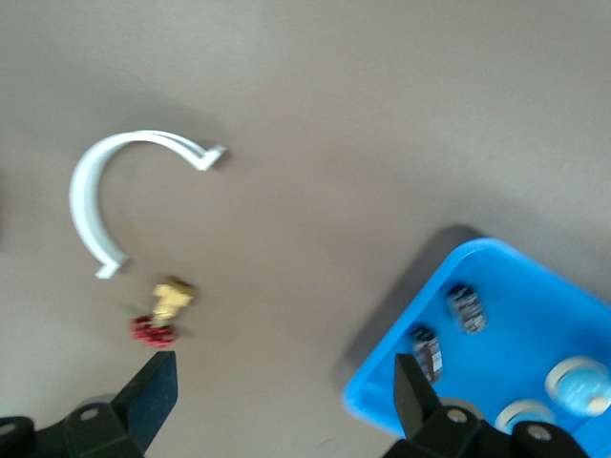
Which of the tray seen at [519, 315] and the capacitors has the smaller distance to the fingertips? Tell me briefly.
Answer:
closer: the capacitors
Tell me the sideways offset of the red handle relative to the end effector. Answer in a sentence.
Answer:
I'd say 5.9 in to the left.
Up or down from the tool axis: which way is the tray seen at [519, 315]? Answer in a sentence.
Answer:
Move down.
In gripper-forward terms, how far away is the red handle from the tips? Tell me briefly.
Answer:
Still 9.5 in.
